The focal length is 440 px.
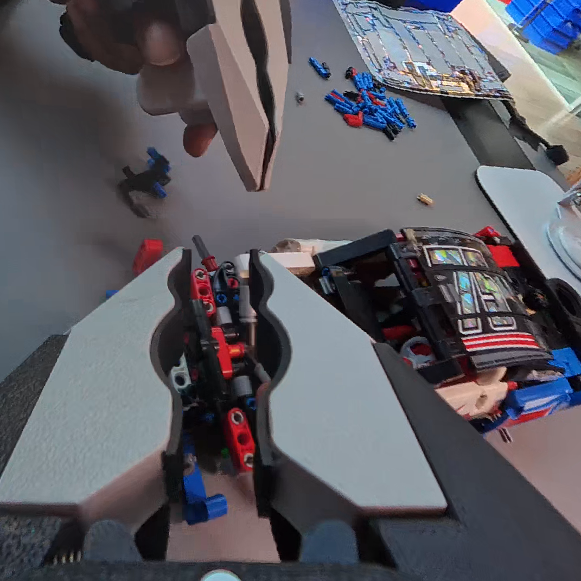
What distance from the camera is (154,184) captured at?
0.232m

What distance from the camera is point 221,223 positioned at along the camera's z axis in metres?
0.253

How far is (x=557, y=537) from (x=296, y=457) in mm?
36

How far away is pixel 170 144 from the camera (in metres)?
0.264

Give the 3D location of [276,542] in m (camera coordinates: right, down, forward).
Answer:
(-0.007, 0.103, 0.179)

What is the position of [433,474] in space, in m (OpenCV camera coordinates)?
(0.021, 0.028, 0.071)

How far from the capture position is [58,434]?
68 millimetres

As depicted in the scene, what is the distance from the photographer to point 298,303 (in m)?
0.108

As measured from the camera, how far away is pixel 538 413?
0.248 m

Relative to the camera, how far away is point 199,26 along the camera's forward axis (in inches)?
6.38

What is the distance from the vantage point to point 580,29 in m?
4.604

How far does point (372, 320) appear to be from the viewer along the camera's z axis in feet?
0.653

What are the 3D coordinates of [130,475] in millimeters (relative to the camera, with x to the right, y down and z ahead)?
(-25, 28, 63)
